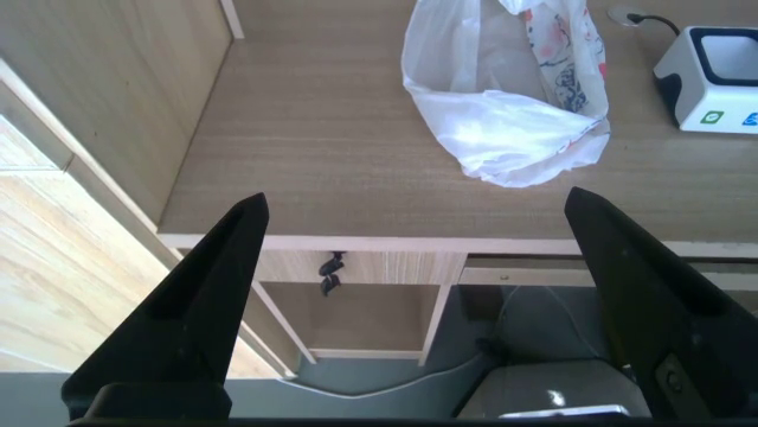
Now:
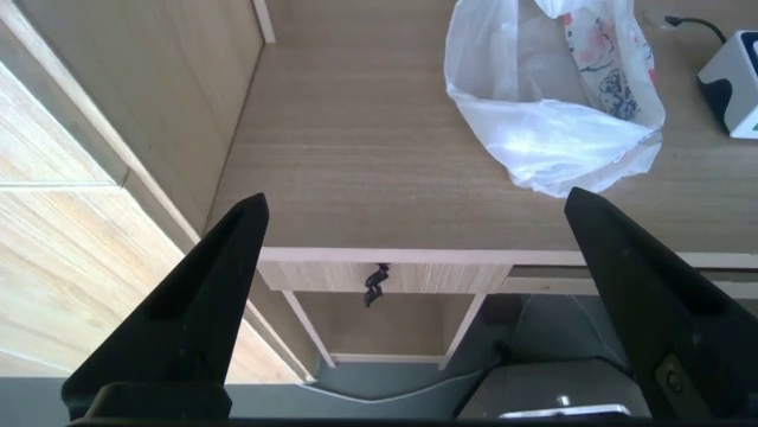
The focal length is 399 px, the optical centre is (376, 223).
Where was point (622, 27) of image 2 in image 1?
[575, 23]
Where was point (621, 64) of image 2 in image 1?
[574, 58]
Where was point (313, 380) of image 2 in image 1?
[293, 375]
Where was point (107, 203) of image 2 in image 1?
[53, 188]
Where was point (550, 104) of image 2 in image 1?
[492, 95]
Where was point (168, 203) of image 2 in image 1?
[118, 190]
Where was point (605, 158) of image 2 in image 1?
[550, 148]
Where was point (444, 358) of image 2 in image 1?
[422, 354]
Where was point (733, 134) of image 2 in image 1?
[682, 127]
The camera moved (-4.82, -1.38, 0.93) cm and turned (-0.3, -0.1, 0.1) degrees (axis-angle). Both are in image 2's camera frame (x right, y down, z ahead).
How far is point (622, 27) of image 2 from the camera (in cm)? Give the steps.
In image 1: (575, 23)
Lens distortion: small
With the camera's turn undone = (575, 23) rotated by (0.3, 0.1, -0.1) degrees = (576, 20)
Shift in x = 576 − 622 = -46 px
Pixels from centre = 576 − 376 = 200 px
Depth = (focal length × move right − pixels from centre × move ahead) ÷ shift = (399 × (-4.82) − 200 × 0.93) ÷ (-46) = (-1923.18 − 186) ÷ (-46) = -2109.18 ÷ (-46) = 45.9 cm
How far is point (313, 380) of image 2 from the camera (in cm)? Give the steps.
In image 1: (293, 375)
Lens distortion: small
With the camera's turn undone = (293, 375) rotated by (0.3, 0.1, -0.1) degrees = (294, 373)
Shift in x = 294 − 313 = -19 px
Pixels from centre = 294 − 376 = -82 px
Depth = (focal length × move right − pixels from centre × move ahead) ÷ shift = (399 × (-4.82) − (-82) × 0.93) ÷ (-19) = (-1923.18 − (-76.26)) ÷ (-19) = -1846.92 ÷ (-19) = 97.2 cm
